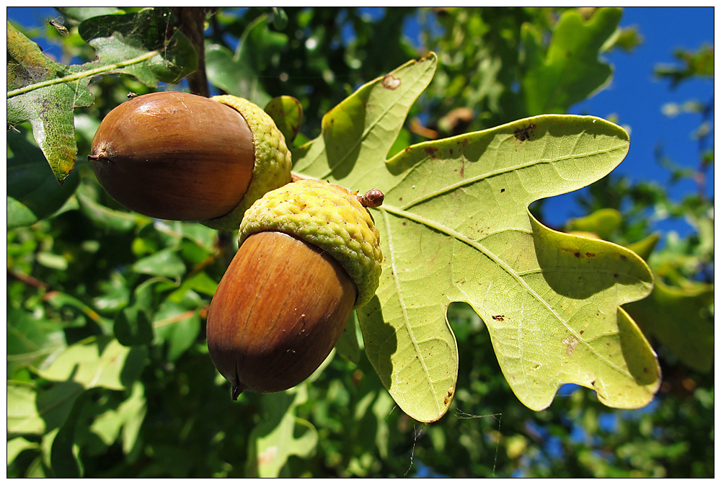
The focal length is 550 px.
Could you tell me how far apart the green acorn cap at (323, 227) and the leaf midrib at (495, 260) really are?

About 2.3 cm

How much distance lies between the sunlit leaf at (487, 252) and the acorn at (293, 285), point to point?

About 2.7 cm

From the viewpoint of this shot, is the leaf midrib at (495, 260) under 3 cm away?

No

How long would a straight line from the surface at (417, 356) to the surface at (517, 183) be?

About 2.6 cm

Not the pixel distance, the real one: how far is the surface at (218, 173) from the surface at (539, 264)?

About 4.2 cm

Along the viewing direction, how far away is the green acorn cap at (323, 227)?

About 6.6 cm

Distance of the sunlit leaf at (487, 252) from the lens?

About 7.3 cm

